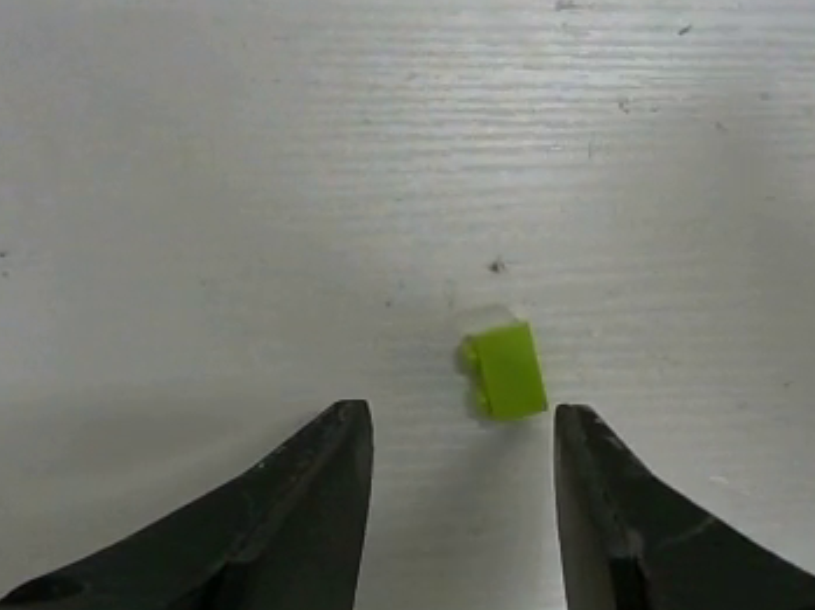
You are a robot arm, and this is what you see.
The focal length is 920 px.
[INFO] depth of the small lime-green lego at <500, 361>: 0.156m
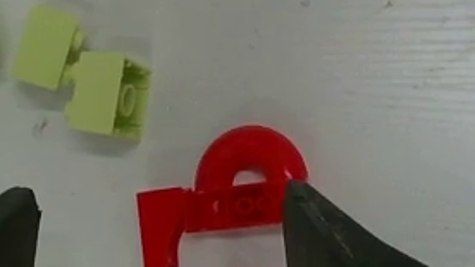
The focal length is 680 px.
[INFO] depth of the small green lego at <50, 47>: 0.276m
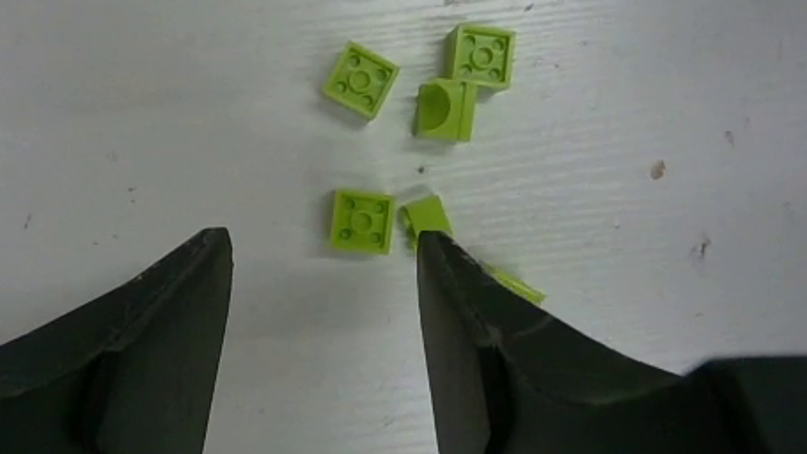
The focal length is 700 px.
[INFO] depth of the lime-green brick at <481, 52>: 0.189m
